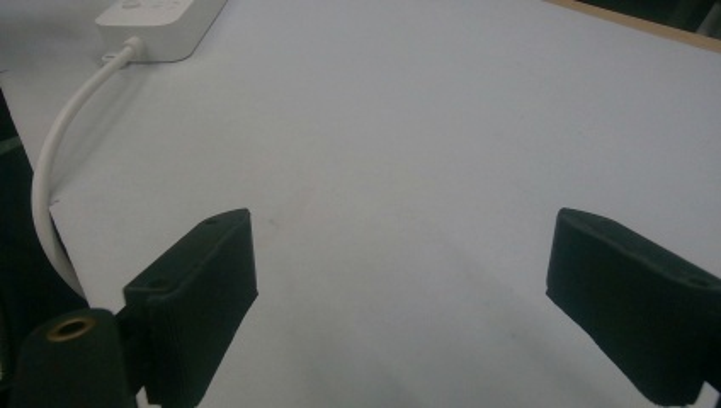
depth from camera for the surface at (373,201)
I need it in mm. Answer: It's roughly 207 mm from the lens.
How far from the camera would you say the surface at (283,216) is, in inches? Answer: 7.8 in or so.
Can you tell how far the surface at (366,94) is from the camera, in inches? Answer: Somewhere near 11.3 in.
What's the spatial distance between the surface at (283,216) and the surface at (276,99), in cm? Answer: They're about 12.0 cm apart.
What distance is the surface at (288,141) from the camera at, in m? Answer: 0.243 m or so.
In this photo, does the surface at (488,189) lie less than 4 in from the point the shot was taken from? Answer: no
